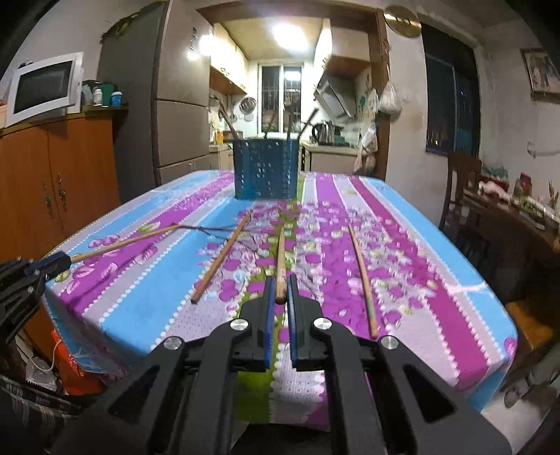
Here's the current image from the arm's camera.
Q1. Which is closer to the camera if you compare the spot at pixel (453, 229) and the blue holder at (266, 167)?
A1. The blue holder at (266, 167).

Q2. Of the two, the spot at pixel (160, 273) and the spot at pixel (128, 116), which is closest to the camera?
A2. The spot at pixel (160, 273).

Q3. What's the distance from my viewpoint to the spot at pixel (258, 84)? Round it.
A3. 308 cm.

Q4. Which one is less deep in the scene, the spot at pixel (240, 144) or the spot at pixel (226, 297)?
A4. The spot at pixel (226, 297).

